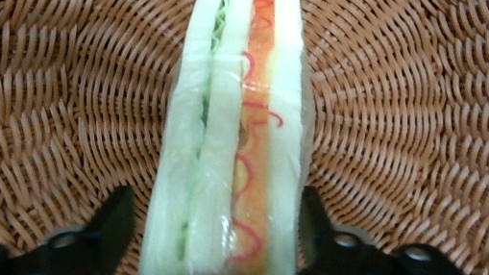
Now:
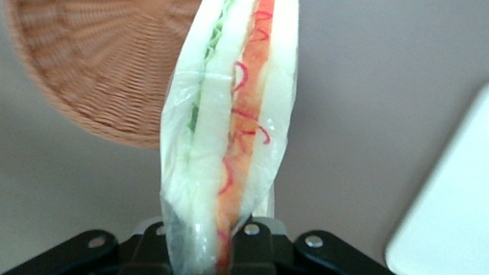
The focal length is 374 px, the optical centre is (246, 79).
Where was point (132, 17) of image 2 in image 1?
hidden
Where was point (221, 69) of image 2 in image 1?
moved
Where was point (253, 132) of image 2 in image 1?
moved
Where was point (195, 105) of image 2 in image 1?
moved
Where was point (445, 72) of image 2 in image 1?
out of view
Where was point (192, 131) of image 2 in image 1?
moved
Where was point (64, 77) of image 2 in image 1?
[48, 213]
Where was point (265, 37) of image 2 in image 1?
moved
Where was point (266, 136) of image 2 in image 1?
moved
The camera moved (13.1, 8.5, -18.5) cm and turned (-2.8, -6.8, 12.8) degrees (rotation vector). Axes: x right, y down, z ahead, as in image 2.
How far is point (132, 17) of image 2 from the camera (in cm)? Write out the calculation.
Match in image 1: hidden, so can't triangulate
Depth ~ 40.8 cm
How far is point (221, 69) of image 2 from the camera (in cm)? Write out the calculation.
Match in image 1: it moved, so can't triangulate
Depth ~ 14.1 cm
